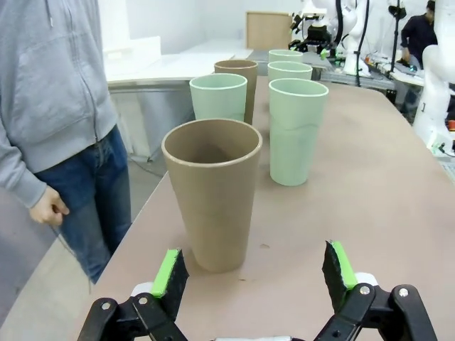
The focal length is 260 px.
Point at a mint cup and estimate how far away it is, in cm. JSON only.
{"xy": [281, 71], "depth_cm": 43.5}
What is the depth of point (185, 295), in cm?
26.5
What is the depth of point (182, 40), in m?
2.573
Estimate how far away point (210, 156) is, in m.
0.271
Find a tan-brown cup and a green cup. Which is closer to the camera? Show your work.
Tan-brown cup: at (210, 154), depth ≈ 27.0 cm
Green cup: at (297, 99), depth ≈ 31.9 cm
Comparison: 27.0 < 31.9
Closer to the camera: tan-brown cup
